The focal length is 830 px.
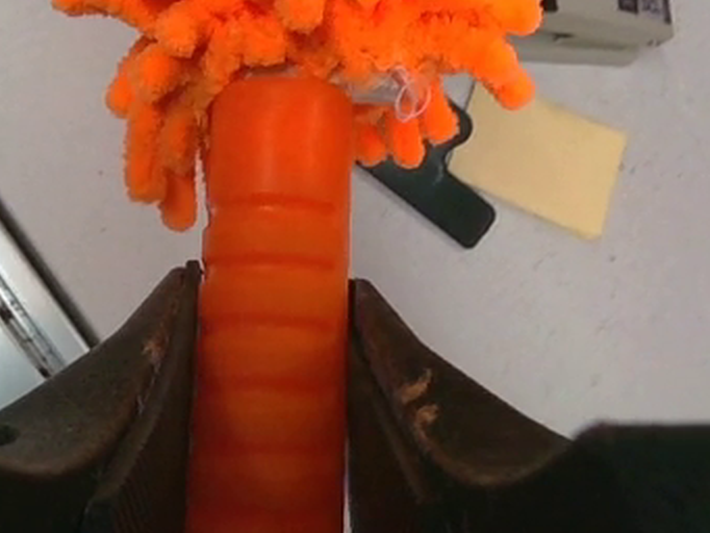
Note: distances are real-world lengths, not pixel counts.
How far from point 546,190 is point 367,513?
299 mm

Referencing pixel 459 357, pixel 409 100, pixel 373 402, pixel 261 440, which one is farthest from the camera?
pixel 459 357

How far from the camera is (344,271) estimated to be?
0.13m

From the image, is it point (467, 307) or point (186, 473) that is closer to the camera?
point (186, 473)

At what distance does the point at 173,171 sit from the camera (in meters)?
0.14

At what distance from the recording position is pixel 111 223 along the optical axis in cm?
29.7

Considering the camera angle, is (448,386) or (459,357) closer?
(448,386)

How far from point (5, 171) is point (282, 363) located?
20.6 centimetres

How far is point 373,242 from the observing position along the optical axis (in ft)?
1.12

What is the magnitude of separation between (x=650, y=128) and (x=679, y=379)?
0.392 feet

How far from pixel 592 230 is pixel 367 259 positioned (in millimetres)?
111

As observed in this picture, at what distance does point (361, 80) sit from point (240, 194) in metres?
0.03

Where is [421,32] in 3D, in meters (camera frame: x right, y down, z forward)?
(0.010, -0.036, 0.126)

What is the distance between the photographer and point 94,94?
11.71 inches

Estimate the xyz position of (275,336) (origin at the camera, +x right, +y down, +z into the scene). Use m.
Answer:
(-0.011, 0.010, 0.118)

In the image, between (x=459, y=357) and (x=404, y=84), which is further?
(x=459, y=357)

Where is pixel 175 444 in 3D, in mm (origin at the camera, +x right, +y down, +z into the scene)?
(-21, 21, 99)

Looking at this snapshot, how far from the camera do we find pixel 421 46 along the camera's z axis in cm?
12.6

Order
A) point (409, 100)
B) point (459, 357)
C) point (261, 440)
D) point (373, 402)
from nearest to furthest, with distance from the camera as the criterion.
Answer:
point (373, 402), point (261, 440), point (409, 100), point (459, 357)

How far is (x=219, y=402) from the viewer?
0.12 metres

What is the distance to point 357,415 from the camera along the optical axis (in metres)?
0.11

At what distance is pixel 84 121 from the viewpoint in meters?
0.29

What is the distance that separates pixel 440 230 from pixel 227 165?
23.5 centimetres
